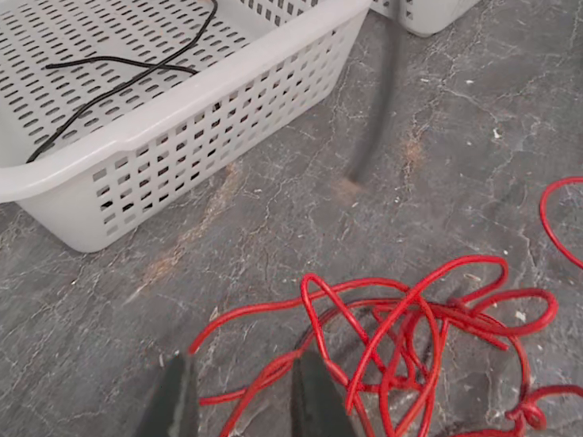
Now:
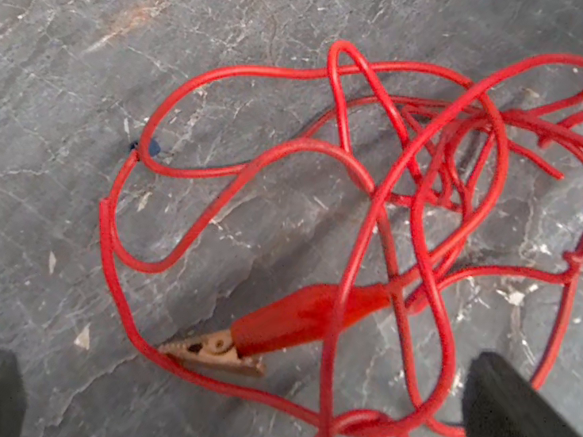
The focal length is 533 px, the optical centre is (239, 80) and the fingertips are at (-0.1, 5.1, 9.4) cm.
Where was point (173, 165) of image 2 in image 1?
[201, 389]
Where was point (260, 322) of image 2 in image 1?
out of view
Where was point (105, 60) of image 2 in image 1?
[140, 308]
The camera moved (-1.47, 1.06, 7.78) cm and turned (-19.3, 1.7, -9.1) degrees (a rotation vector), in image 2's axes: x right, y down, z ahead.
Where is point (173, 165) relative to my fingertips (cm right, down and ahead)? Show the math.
Same point in image 1: (201, 389)
Lens distortion: small, but non-square pixels can throw off triangulation
Depth: about 18.7 cm
Right of the camera: about -2.3 cm
Down from the camera: about 2.8 cm
Offset = (right, down, depth) - fingertips = (-2.3, 2.8, 18.7) - (-0.1, 5.1, 9.4) = (-2.2, -2.3, 9.3) cm
If I closed now, would that point be between the fingertips? no
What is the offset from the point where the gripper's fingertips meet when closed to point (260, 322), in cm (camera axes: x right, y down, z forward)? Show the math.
Same point in image 1: out of view, so can't triangulate
Depth: about 14.5 cm
Right of the camera: about 0.6 cm
Down from the camera: about 6.2 cm
Offset = (right, down, depth) - fingertips = (0.6, 6.2, 14.5) - (-0.1, 5.1, 9.4) = (0.7, 1.1, 5.1) cm
If I closed now, would that point be between the fingertips? no
